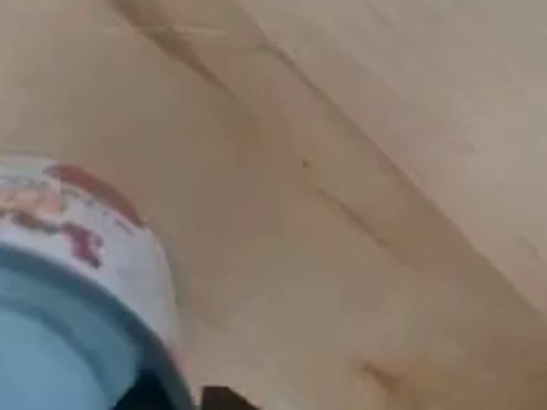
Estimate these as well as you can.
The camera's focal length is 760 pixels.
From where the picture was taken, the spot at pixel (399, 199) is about 15.2 cm away.
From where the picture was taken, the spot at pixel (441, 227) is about 15.4 cm away.
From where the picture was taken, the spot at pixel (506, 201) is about 15.4 cm away.
